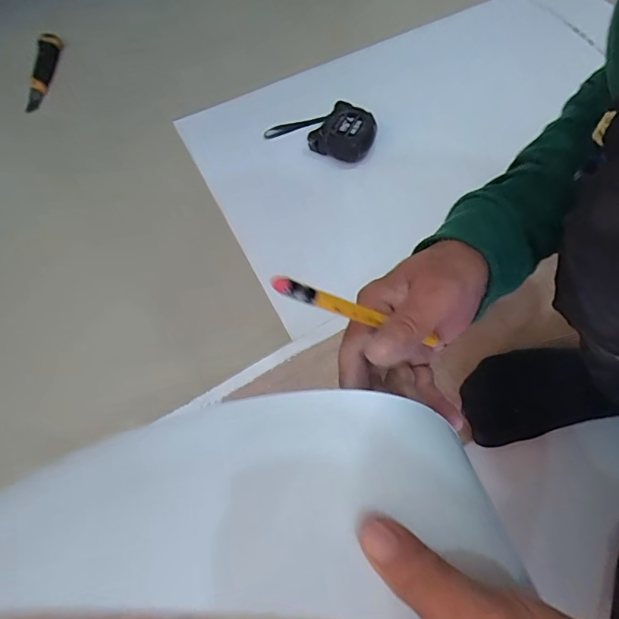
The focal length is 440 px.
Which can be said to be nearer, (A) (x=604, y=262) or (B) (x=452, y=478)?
(A) (x=604, y=262)

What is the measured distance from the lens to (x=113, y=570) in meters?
0.18

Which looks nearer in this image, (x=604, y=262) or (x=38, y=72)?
(x=604, y=262)

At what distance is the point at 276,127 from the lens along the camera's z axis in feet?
2.25

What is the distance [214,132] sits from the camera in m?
0.68

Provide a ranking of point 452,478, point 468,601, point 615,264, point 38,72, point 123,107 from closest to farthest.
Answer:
point 468,601, point 615,264, point 452,478, point 38,72, point 123,107

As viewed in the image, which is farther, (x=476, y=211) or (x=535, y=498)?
(x=535, y=498)

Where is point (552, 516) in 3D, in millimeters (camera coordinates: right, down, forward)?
(254, 216, 463)

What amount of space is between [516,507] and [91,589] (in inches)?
17.10

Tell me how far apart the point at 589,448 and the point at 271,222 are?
0.54 meters

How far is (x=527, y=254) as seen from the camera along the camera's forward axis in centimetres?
31.7

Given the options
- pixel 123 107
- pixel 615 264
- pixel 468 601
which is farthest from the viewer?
pixel 123 107

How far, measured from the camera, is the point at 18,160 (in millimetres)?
916

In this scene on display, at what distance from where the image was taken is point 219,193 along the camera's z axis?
683 millimetres

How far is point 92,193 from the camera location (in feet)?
3.39

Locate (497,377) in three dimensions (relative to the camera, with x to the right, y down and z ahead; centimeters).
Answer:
(20.7, 7.5, 48.9)

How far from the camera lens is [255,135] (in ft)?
2.24

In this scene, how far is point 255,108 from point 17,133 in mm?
503

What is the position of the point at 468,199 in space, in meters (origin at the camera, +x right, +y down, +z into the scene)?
(0.114, -0.079, 0.319)

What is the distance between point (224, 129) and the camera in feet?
2.26

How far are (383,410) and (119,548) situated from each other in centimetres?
14.0

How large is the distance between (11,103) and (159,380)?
0.64m

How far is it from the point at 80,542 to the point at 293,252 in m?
0.65
